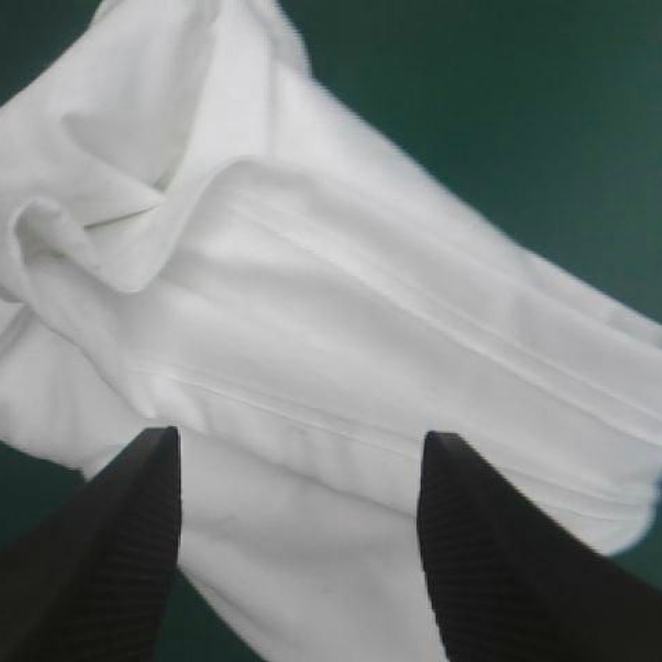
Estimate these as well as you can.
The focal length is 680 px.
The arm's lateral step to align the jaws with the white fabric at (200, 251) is 35 millimetres left.
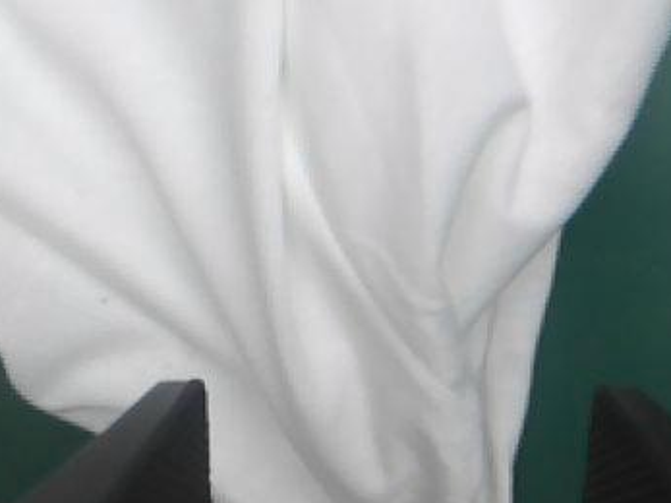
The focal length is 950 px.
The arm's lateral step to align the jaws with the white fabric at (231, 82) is 37 millimetres left.
